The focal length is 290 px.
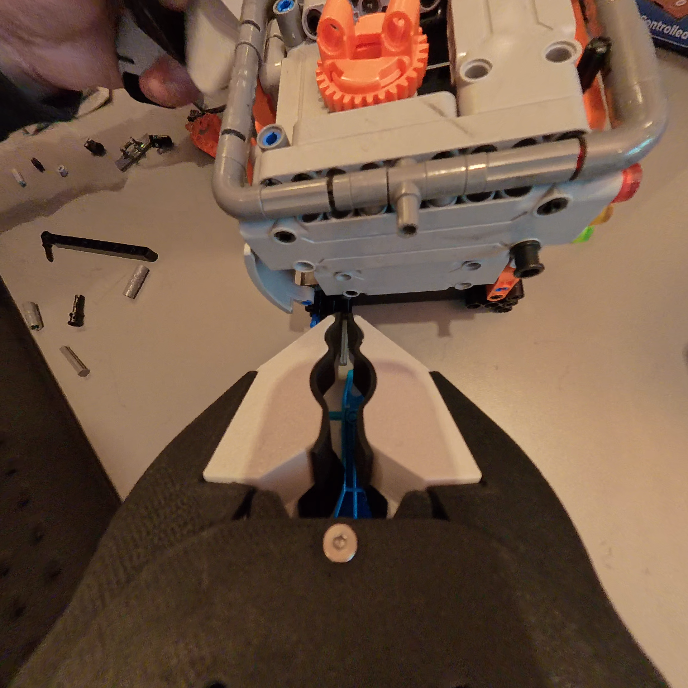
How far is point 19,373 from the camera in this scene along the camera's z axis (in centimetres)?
19.0

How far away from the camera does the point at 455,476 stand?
64mm

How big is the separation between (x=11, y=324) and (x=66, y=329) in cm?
4.2

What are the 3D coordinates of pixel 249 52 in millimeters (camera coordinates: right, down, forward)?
(-27, -84, 83)

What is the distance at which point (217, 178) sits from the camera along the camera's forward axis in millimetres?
71

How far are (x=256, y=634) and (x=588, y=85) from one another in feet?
0.390

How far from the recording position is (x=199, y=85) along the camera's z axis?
147 mm

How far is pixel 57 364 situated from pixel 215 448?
0.714ft

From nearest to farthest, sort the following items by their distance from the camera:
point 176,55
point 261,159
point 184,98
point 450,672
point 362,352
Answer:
1. point 450,672
2. point 261,159
3. point 362,352
4. point 176,55
5. point 184,98

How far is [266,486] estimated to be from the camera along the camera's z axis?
0.206ft

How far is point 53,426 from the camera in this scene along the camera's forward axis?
0.579 ft

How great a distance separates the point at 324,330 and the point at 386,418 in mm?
49

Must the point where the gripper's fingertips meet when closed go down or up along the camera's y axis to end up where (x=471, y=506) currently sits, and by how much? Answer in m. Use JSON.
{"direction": "down", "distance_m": 0.048}

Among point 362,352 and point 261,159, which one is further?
point 362,352

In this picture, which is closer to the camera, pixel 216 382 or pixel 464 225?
pixel 464 225

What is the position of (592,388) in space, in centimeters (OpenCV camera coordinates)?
(11.4, 2.1, 13.3)

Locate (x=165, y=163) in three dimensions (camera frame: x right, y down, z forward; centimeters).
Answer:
(-14.7, -14.8, 23.7)

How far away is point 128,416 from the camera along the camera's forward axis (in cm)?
18.0

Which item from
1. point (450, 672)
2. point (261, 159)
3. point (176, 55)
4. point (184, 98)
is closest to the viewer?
point (450, 672)

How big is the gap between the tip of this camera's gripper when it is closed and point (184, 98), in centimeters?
16.5

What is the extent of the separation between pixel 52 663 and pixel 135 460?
157 millimetres

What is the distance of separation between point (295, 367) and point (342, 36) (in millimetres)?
87

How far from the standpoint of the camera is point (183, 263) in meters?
0.205

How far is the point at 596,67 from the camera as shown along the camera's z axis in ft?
0.201

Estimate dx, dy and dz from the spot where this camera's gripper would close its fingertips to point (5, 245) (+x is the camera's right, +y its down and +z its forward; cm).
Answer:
(-29.5, -7.1, 9.9)

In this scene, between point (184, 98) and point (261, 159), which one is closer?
point (261, 159)

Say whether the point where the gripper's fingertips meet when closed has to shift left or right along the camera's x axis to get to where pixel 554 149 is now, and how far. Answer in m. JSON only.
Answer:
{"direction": "right", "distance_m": 0.040}
